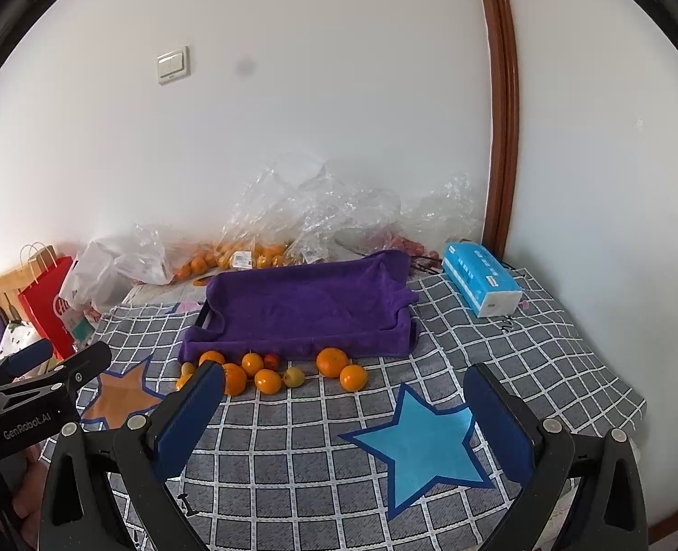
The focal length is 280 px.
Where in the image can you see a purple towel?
[308,306]

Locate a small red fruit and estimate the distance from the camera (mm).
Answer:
(272, 360), 355 mm

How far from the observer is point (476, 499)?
0.619ft

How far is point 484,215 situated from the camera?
27.27 inches

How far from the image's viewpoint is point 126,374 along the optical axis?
1.104ft

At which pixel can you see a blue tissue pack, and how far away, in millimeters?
(481, 278), 412 millimeters

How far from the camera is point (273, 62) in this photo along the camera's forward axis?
1.568 ft

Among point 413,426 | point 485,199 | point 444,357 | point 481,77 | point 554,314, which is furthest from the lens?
point 485,199

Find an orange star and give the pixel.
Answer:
[116,395]

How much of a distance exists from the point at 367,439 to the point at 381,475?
45 millimetres

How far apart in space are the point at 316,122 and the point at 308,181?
14.0 centimetres

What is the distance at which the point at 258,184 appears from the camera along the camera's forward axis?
0.54 meters

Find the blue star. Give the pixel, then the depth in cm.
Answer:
[424,447], 25.0 cm

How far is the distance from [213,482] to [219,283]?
369 mm

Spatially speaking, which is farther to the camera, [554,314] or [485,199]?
[485,199]

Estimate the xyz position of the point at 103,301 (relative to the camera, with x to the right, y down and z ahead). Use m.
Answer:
(-0.638, 0.065, 0.558)

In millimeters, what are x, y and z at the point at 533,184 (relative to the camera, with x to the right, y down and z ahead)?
(458, -219, 520)

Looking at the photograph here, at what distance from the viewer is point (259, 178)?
530 mm

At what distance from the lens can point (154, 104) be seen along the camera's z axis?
0.48m

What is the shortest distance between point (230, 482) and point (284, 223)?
50.8 cm

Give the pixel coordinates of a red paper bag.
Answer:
[50, 301]

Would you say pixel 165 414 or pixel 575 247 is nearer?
pixel 165 414

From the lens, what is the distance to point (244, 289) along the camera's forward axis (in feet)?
1.71
